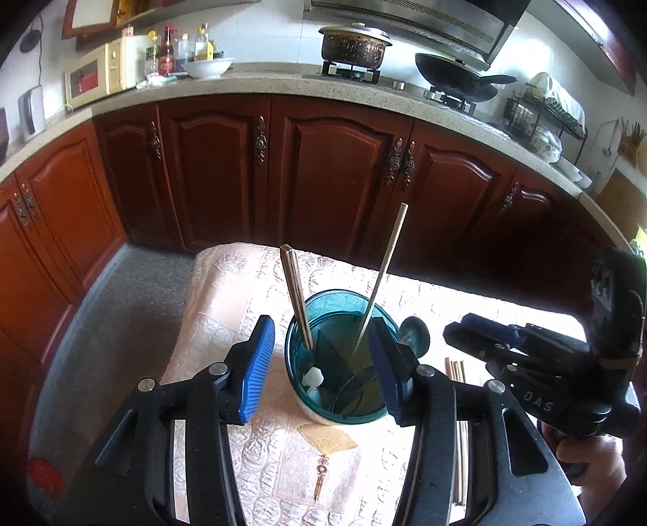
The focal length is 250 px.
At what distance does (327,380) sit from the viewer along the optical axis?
243mm

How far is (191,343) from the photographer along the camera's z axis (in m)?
0.30

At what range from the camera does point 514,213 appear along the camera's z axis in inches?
27.88

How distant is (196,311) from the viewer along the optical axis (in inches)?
13.10

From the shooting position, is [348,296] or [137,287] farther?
[137,287]

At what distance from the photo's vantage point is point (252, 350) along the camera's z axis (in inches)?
3.67

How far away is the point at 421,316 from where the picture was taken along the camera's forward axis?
364 millimetres

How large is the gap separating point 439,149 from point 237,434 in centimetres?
80.8

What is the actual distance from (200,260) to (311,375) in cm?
32.6

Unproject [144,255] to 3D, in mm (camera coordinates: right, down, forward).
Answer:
(-918, -47, 1067)

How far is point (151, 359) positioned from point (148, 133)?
0.84 meters

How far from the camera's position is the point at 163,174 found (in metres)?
0.76

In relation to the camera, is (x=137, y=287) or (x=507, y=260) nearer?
(x=507, y=260)

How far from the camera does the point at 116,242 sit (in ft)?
3.13

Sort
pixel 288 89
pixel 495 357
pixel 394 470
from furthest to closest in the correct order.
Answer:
pixel 288 89, pixel 394 470, pixel 495 357

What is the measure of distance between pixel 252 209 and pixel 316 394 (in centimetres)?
76.3

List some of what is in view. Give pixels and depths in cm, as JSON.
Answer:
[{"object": "white handle", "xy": [313, 380], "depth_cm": 17.5}, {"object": "stone counter", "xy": [242, 84], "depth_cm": 52.8}, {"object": "teal cup", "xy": [340, 408], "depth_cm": 20.7}, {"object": "cream tablecloth", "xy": [227, 291], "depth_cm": 34.6}, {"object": "long pale stick", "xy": [390, 253], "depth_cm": 22.1}, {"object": "metal spoon", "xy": [414, 336], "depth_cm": 20.8}]

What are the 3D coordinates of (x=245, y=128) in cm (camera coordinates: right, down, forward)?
(-22.3, -40.8, 64.1)
